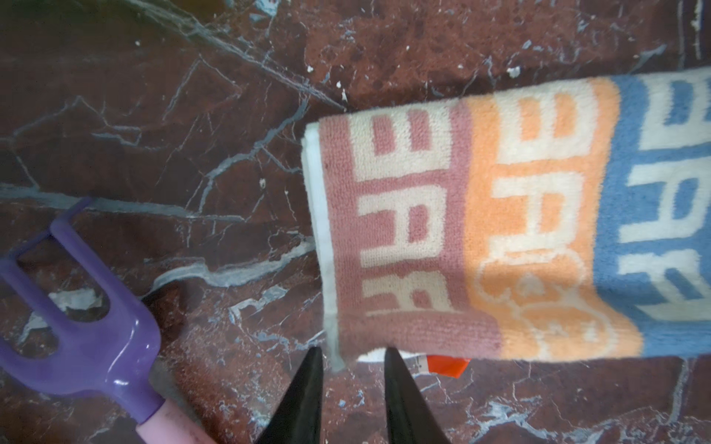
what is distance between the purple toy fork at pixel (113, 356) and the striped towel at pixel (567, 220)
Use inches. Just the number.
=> 9.1
